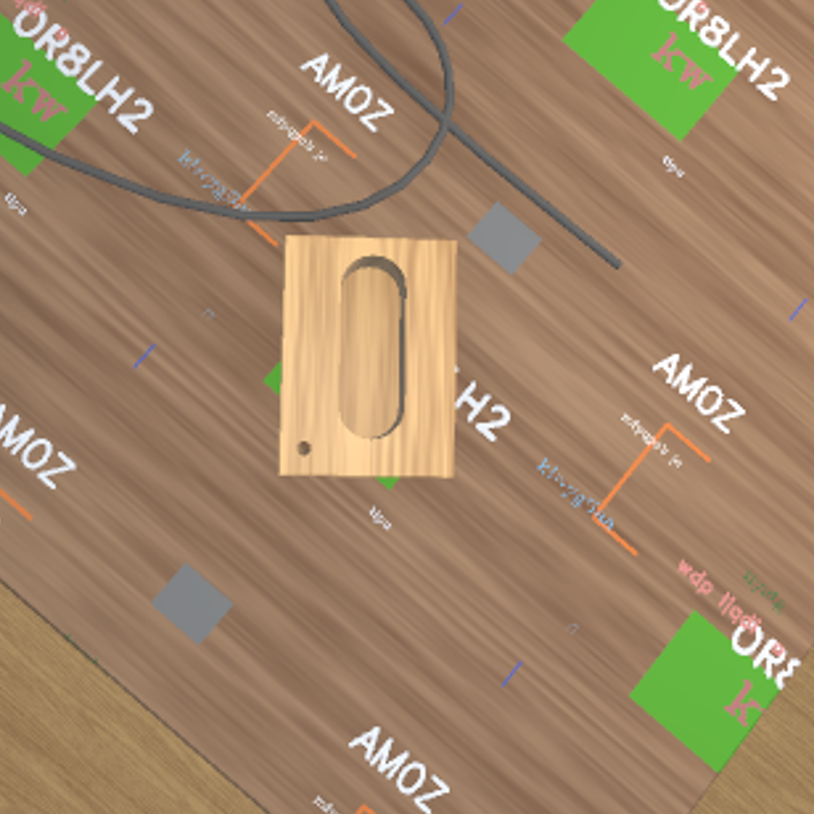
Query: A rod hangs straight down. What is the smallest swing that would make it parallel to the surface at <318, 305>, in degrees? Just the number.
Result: 90
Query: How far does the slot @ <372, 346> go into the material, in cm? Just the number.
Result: 2.4
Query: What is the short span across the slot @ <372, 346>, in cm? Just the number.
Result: 2.3
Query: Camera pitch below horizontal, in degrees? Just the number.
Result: 84
